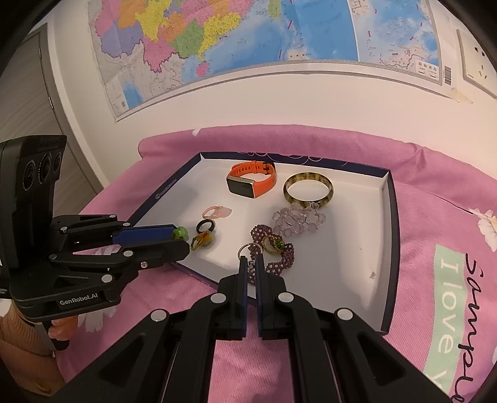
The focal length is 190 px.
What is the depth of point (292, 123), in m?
0.294
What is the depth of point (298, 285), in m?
0.150
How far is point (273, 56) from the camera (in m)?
0.220
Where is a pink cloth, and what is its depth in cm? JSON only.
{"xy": [251, 369], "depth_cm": 10.8}
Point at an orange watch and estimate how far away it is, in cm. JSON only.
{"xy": [249, 188], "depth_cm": 23.2}
